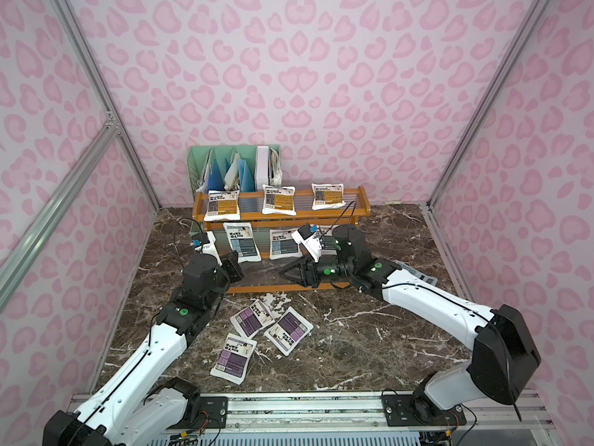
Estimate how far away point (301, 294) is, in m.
0.972
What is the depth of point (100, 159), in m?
0.955
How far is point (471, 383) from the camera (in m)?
0.512
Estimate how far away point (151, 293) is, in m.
0.980
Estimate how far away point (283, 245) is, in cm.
89.1
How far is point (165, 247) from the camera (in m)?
1.104
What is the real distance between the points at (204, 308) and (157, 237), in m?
0.654
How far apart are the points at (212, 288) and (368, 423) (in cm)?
54.2
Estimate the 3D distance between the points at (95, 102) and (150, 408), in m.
0.861
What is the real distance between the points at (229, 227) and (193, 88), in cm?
46.5
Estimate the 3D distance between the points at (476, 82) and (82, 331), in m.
1.392
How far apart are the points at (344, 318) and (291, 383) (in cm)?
25.5
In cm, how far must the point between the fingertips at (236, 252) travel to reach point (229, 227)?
7.8
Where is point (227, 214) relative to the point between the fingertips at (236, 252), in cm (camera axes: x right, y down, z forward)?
-2.1, -10.5, -0.4
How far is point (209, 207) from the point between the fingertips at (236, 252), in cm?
14.6
